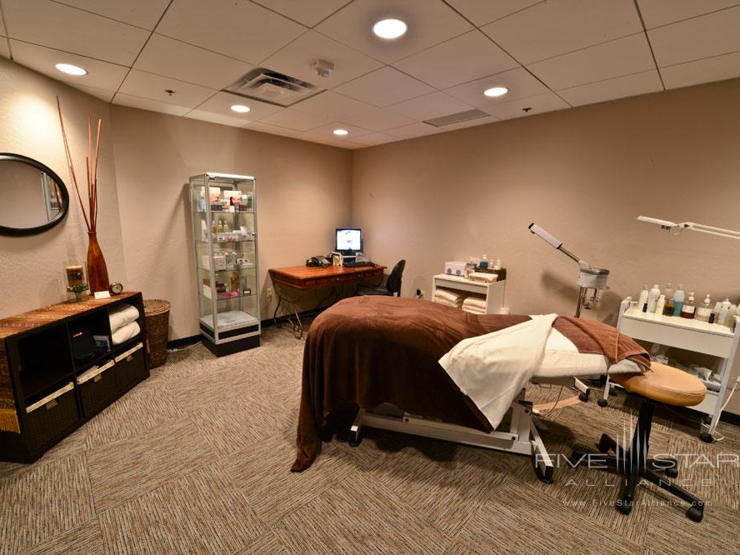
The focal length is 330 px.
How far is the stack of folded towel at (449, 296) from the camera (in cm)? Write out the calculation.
Opposite edges: (432, 293), (463, 301)
Actual span ≈ 35.1 cm
Apparent span = √((463 − 432)² + (301 − 293)²) = 32 px
Depth = focal length × actual span / apparent span = 330 × 35.1 / 32 = 362.0 cm
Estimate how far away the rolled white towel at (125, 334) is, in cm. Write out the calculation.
Opposite edges: (112, 341), (139, 325)
Actual span ≈ 25.6 cm
Apparent span = √((139 − 112)² + (341 − 325)²) = 31 px
Depth = focal length × actual span / apparent span = 330 × 25.6 / 31 = 272.5 cm
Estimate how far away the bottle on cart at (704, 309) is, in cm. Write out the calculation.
Opposite edges: (708, 294), (701, 321)
Actual span ≈ 19.7 cm
Apparent span = √((708 − 701)² + (321 − 294)²) = 28 px
Depth = focal length × actual span / apparent span = 330 × 19.7 / 28 = 232.2 cm
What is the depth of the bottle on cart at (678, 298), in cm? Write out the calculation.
Opposite edges: (681, 284), (674, 316)
Actual span ≈ 23.6 cm
Apparent span = √((681 − 674)² + (316 − 284)²) = 33 px
Depth = focal length × actual span / apparent span = 330 × 23.6 / 33 = 236.0 cm
